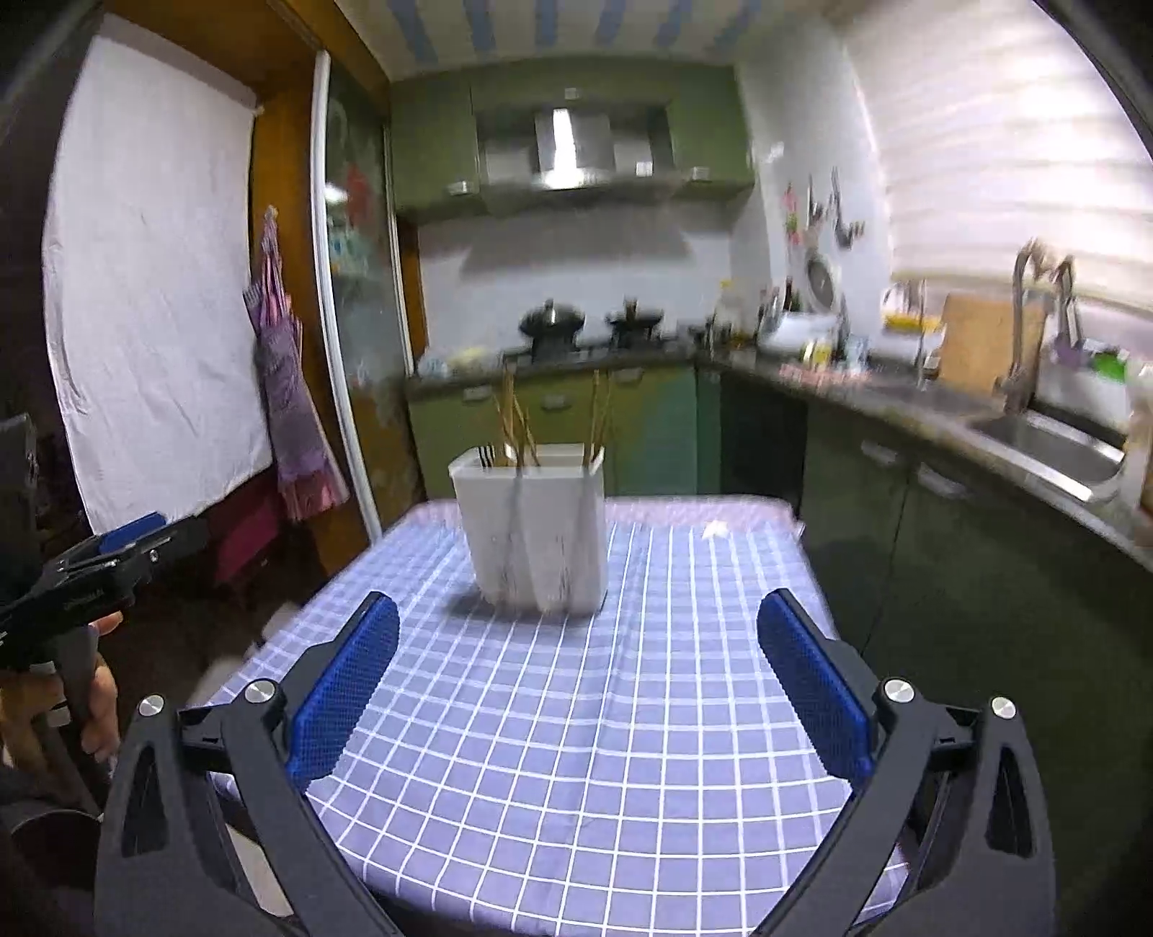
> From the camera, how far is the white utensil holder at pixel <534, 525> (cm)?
Around 41.3 centimeters.
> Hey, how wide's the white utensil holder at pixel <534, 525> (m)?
roughly 0.142 meters
